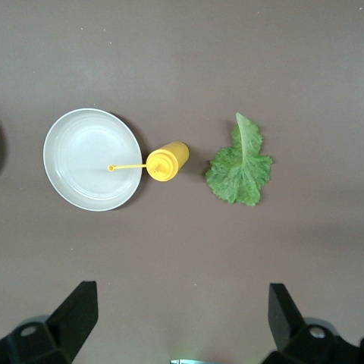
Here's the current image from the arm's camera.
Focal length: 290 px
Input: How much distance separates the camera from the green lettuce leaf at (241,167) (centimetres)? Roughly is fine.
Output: around 53 centimetres
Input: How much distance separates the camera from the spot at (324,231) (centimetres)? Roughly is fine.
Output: around 55 centimetres
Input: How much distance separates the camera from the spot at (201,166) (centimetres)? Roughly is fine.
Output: around 56 centimetres
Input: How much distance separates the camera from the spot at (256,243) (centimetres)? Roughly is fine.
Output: around 58 centimetres
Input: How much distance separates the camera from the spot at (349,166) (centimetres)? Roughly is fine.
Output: around 51 centimetres
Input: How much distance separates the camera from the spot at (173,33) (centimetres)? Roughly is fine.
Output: around 52 centimetres
